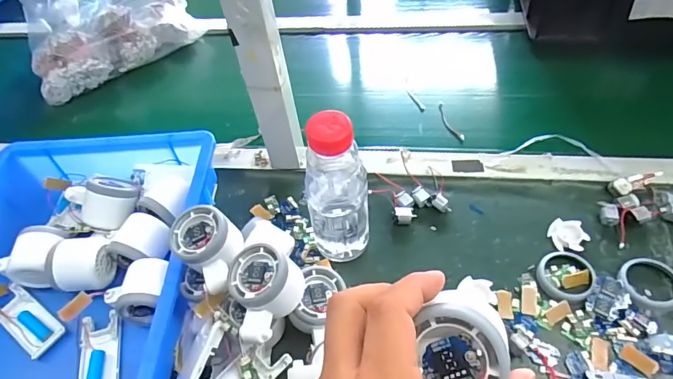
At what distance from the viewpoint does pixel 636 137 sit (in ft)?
2.62

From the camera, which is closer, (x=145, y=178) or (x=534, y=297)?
(x=534, y=297)

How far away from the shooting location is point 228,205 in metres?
0.59

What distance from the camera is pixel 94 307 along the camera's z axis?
19.65 inches

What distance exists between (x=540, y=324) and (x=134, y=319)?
1.386 feet

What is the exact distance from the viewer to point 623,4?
0.67 metres

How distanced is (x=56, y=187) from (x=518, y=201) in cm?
58.6

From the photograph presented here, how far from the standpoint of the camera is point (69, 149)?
59.1cm

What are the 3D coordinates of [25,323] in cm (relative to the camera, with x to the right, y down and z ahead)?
(-33.9, 14.6, 49.2)

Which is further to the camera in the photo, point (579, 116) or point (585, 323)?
point (579, 116)

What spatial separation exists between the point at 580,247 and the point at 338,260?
0.28 metres

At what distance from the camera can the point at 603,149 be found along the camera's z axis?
0.82m

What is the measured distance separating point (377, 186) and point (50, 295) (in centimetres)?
41.8

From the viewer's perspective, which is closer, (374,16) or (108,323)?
(108,323)

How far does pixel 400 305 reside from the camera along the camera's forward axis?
225mm

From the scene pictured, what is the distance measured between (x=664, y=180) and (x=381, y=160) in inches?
13.64

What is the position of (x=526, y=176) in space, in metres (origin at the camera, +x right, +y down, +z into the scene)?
(0.243, -0.016, 0.576)

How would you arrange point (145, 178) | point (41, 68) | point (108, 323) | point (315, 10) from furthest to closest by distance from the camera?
point (315, 10) > point (41, 68) > point (145, 178) > point (108, 323)

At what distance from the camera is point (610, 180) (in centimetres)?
55.7

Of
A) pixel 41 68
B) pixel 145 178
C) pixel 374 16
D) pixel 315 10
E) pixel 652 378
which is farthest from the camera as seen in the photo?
pixel 374 16

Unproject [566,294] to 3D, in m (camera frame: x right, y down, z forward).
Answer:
(0.242, 0.110, 0.475)

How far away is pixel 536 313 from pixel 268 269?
0.28 metres

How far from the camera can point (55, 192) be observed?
1.915 feet
